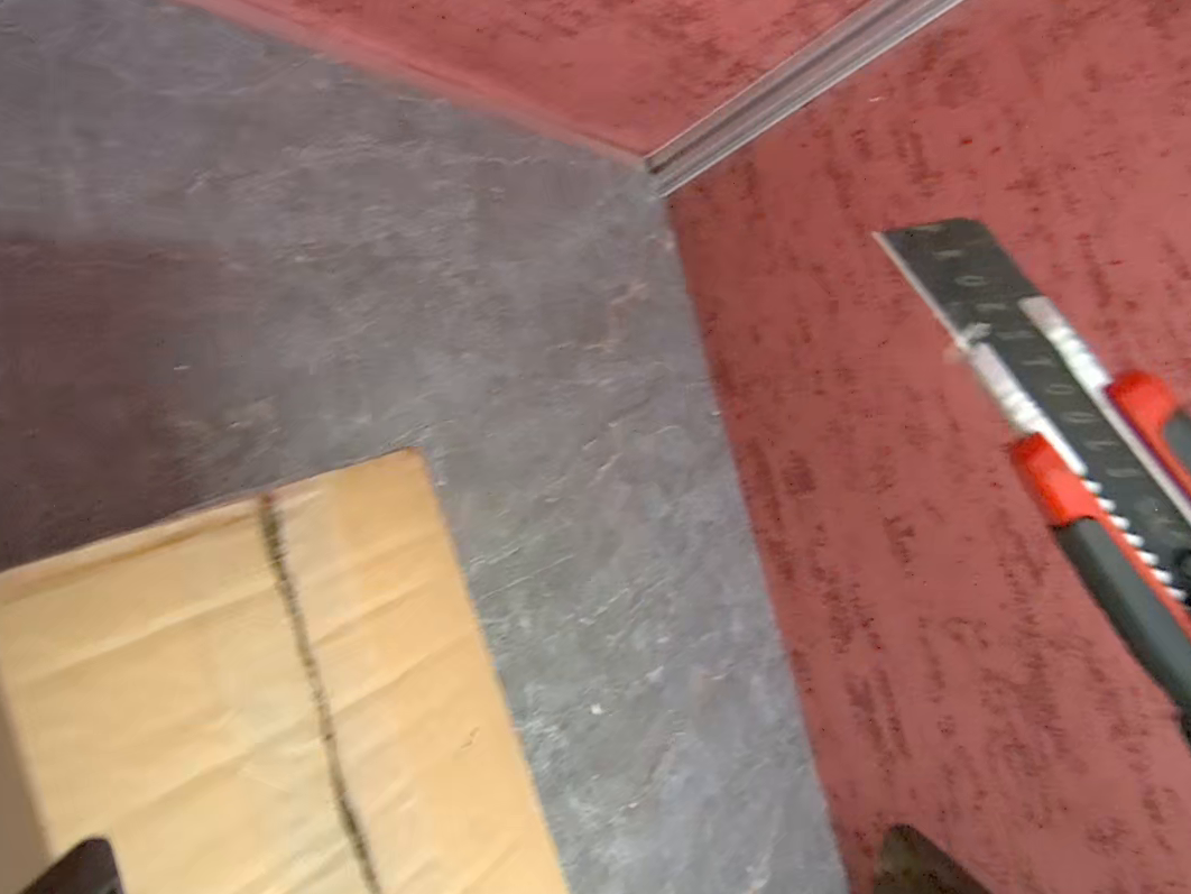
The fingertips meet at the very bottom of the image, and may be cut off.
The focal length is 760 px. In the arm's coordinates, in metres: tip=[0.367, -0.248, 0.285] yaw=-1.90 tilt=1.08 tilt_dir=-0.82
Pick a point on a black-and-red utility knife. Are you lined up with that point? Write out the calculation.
Black-and-red utility knife: at (1107, 461)
Spot straight below the gripper: (164, 850)
Offset right in the picture ≈ 0.118 m
Offset up in the picture ≈ 0.067 m
Picture right, in the arm's axes = (cos(yaw), sin(yaw)) = (cos(-1.90), sin(-1.90)) = (-0.323, -0.946)
Picture up, in the arm's axes = (-sin(yaw), cos(yaw)) = (0.946, -0.323)
Move = offset right × picture right + offset up × picture up = 0.118 × (-0.323, -0.946) + 0.067 × (0.946, -0.323) = (0.025, -0.133) m
Target = tip + move = (0.367, -0.248) + (0.025, -0.133) = (0.392, -0.381) m
Length of the move = √(0.025² + (-0.133)²) = 0.135 m
Lined up (within 0.02 m)? 0.135 ≥ 0.02, so no
